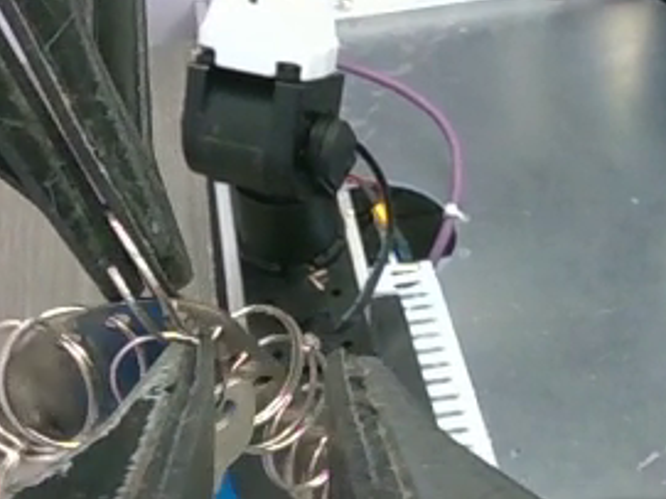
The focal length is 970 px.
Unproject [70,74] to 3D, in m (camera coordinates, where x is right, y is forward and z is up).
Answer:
(-0.038, 0.138, 0.025)

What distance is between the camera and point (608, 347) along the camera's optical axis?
554 millimetres

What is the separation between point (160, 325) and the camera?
14.9cm

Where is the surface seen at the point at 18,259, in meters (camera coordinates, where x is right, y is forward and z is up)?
(-0.207, 0.626, -0.006)

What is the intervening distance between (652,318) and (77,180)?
483mm

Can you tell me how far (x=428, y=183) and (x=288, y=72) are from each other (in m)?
0.195

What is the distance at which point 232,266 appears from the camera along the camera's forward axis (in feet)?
1.987

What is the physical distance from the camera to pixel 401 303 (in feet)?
1.917

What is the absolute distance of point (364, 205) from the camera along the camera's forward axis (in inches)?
25.39

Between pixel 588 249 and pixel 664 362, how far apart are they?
9.3cm

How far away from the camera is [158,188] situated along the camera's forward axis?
0.149 metres

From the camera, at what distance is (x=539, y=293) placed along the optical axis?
58.6 centimetres

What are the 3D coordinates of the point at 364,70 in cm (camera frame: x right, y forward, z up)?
(2.4, 73.8, 13.7)

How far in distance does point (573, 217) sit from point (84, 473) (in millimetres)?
566

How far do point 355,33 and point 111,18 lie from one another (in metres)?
0.622

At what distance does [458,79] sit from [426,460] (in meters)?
0.662

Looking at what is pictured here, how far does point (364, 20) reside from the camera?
796 mm

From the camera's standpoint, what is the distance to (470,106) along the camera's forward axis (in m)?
0.712
